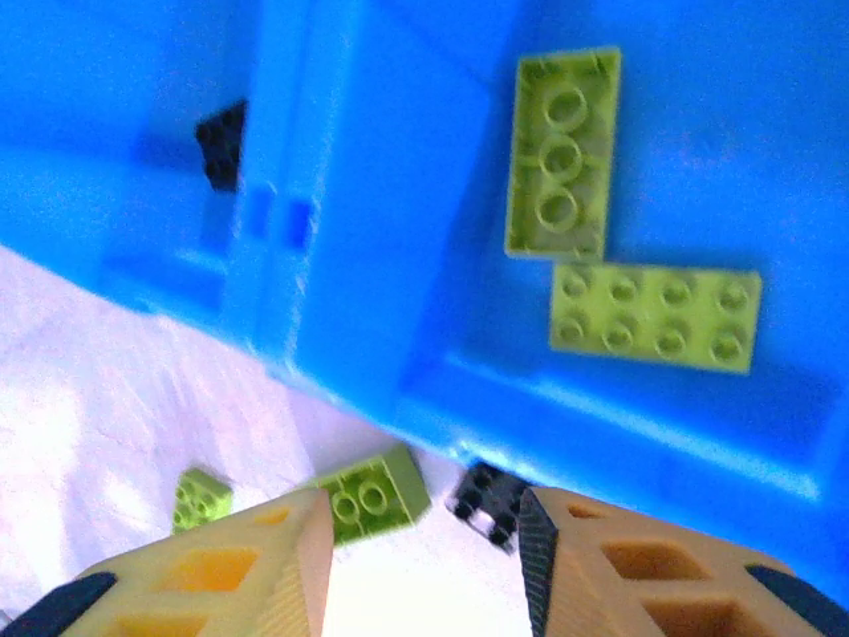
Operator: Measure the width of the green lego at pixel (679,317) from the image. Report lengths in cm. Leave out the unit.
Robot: 3.1
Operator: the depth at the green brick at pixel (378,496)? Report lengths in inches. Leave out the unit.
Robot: 8.9
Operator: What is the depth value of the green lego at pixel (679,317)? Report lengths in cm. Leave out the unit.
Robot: 16.9
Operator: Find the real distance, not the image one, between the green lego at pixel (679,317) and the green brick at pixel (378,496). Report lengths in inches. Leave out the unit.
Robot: 5.6
